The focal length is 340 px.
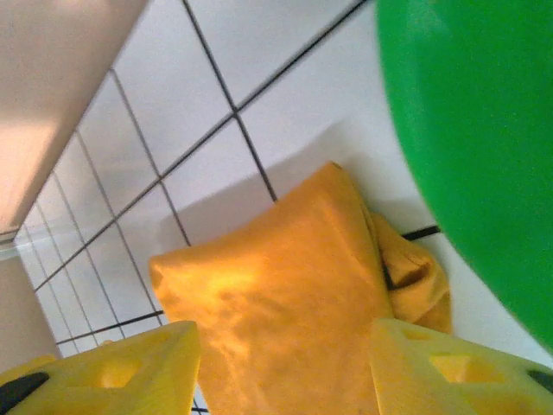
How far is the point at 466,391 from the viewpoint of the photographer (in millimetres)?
57

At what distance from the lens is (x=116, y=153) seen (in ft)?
0.977

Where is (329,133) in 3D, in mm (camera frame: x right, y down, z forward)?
(26, -38, 166)

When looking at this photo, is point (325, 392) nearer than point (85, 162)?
Yes

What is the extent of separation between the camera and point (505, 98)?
118mm

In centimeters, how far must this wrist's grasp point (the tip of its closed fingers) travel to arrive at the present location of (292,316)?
8.2

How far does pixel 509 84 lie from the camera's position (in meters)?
0.116

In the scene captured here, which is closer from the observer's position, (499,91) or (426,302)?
(499,91)

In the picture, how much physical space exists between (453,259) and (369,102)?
0.077 m

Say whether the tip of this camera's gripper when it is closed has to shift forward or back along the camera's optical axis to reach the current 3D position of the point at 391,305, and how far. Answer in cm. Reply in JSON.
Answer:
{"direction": "forward", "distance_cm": 5.5}

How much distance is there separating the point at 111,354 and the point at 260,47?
0.523 ft

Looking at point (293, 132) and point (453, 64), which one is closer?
point (453, 64)

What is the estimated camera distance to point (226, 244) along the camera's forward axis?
190 mm

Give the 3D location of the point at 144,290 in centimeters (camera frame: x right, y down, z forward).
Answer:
(-12.8, 7.7, 33.1)

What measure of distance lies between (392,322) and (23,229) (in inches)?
24.83

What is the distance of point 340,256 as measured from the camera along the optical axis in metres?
0.149

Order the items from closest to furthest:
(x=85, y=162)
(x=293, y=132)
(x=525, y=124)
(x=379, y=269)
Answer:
(x=525, y=124)
(x=379, y=269)
(x=293, y=132)
(x=85, y=162)

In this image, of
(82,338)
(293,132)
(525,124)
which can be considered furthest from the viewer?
(82,338)

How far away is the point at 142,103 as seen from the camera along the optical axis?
0.838 feet

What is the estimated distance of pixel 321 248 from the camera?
15.4cm

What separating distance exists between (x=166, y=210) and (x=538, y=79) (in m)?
0.240

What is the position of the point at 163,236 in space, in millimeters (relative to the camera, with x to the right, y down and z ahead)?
(-93, 21, 283)

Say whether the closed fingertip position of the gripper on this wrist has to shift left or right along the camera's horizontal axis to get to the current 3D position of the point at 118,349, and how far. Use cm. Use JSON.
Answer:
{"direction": "left", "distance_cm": 3.6}

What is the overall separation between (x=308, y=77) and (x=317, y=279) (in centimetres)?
9.7

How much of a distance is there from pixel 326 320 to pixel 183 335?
9.7 centimetres

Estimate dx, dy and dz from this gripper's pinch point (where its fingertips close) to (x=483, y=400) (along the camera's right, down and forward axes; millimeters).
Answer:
(33, -3, -36)

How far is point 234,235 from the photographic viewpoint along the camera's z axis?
188mm
